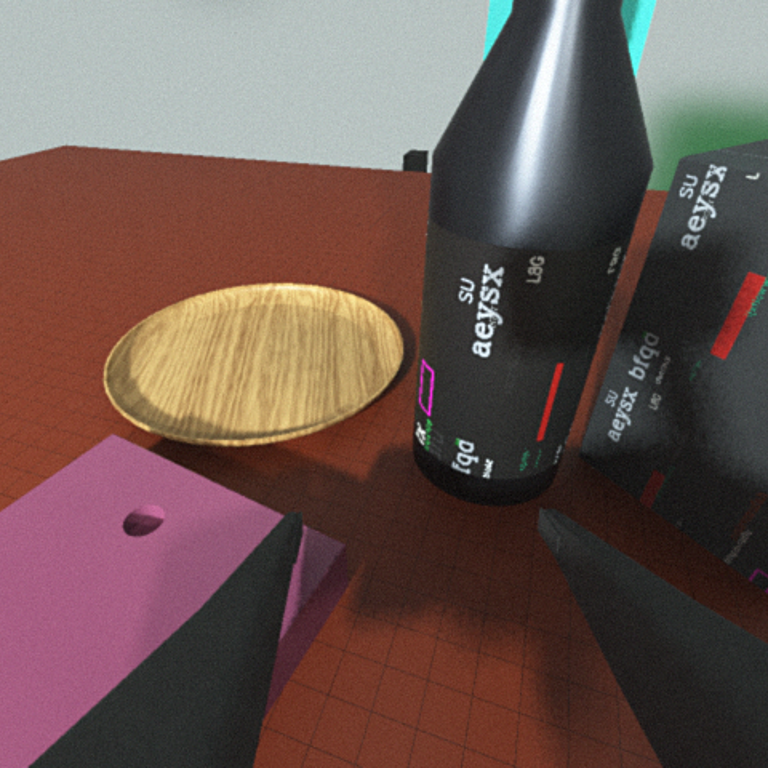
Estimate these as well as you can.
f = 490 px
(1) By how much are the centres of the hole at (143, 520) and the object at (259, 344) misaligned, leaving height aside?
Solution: 12.5 centimetres
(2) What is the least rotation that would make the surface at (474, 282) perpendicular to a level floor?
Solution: 0°
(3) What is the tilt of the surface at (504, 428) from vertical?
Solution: 0°
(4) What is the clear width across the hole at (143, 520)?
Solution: 1.2 centimetres
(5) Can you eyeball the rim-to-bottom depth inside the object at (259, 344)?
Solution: 0.8 centimetres
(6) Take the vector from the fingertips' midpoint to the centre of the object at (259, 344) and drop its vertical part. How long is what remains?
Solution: 15.0 centimetres
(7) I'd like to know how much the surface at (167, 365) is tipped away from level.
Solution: 0°
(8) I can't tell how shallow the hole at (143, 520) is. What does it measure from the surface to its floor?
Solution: 0.6 centimetres
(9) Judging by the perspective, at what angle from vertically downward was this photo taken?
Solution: 54°
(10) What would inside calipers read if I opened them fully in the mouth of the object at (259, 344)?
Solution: 15.0 centimetres
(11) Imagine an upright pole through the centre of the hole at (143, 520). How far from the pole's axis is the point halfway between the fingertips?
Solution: 8.6 centimetres
